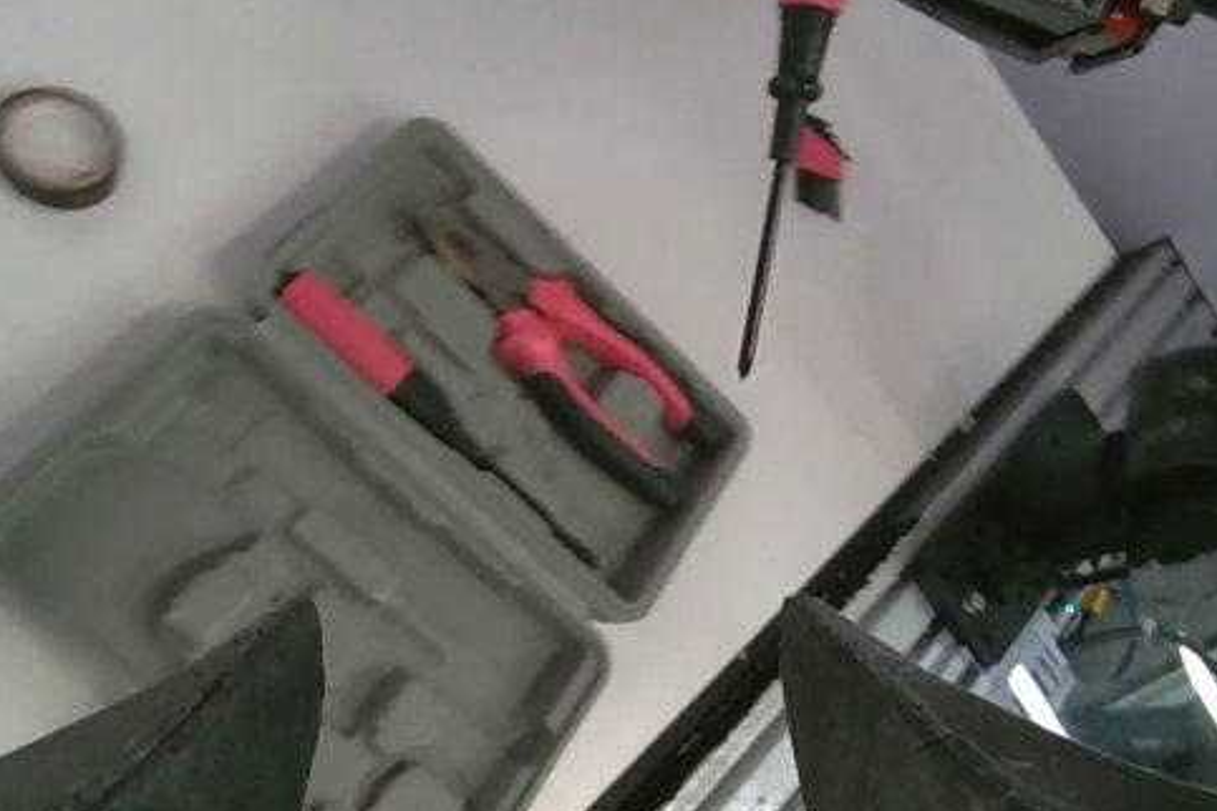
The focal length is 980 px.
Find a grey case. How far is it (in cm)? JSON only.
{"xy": [240, 482], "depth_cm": 34.5}
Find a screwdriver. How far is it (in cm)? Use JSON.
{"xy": [323, 311], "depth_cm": 35.7}
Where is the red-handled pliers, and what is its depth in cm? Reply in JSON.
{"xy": [548, 318], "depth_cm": 40.9}
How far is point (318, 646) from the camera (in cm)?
15.0
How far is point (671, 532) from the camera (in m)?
0.41
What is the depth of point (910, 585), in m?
0.50
